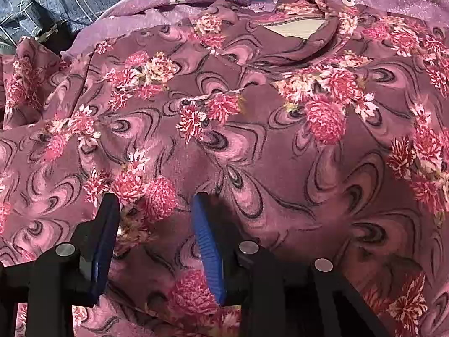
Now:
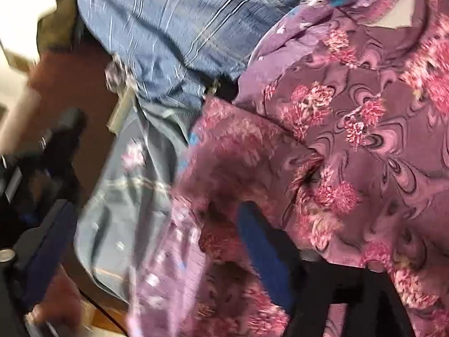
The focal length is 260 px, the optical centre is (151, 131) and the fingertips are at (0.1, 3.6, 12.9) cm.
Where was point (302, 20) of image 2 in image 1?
out of view
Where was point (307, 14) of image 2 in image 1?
out of view
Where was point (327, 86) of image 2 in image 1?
[172, 61]
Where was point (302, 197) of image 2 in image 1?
[96, 177]
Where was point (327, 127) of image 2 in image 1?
[155, 103]
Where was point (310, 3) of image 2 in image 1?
out of view
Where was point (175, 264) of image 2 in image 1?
out of view
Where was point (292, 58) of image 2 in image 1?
[145, 24]
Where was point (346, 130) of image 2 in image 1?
[180, 116]
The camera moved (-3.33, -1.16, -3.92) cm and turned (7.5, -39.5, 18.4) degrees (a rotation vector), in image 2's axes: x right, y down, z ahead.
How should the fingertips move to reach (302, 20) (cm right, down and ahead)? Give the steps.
In image 1: out of view, so can't triangulate
Depth by eye ≈ 23.7 cm
Right of the camera ≈ 17.1 cm
Down from the camera ≈ -12.6 cm
Offset = (right, down, depth) - fingertips = (17.1, -12.6, 23.7) - (0.1, 3.6, 12.9) = (17.0, -16.2, 10.8) cm
Between the fingers? no
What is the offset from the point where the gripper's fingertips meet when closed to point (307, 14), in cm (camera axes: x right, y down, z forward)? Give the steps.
In image 1: out of view, so can't triangulate
Depth by eye ≈ 22.9 cm
Right of the camera ≈ 17.3 cm
Down from the camera ≈ -13.1 cm
Offset = (right, down, depth) - fingertips = (17.3, -13.1, 22.9) - (0.1, 3.6, 12.9) = (17.2, -16.7, 10.0) cm
Between the fingers? no
